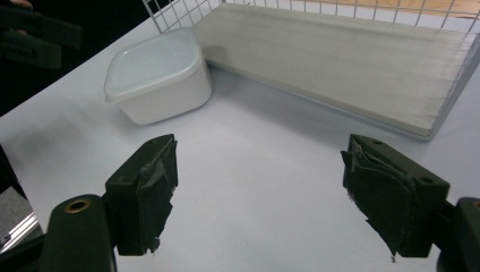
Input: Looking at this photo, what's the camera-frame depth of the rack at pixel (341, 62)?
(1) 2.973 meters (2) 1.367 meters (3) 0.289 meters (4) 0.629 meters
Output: 3
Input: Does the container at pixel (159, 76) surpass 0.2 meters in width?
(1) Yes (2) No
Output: 2
